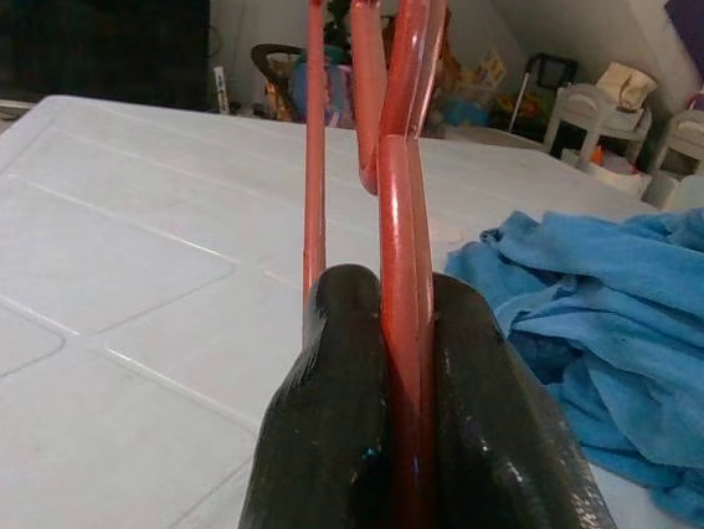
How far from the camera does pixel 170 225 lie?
37.3 cm

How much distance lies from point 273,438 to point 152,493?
14.5 centimetres

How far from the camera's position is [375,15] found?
128 mm

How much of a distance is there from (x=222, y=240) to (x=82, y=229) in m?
0.093

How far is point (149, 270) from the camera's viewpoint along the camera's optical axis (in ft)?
1.026

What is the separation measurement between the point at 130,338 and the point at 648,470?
250 mm

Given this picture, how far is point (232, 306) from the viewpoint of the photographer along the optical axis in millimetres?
292

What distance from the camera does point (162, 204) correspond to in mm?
405

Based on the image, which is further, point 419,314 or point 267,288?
point 267,288

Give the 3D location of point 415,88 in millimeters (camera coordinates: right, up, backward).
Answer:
(10, 29, -82)

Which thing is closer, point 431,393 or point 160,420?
point 431,393

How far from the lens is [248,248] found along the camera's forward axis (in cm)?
36.0

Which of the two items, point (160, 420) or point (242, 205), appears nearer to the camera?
point (160, 420)

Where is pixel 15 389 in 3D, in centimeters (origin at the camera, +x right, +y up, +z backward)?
(-14.0, -5.2, -21.1)

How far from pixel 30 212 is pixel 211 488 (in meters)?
0.270

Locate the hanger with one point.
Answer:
[399,220]

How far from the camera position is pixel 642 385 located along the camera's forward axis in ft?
0.786

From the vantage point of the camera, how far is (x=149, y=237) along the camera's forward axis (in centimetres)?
35.2
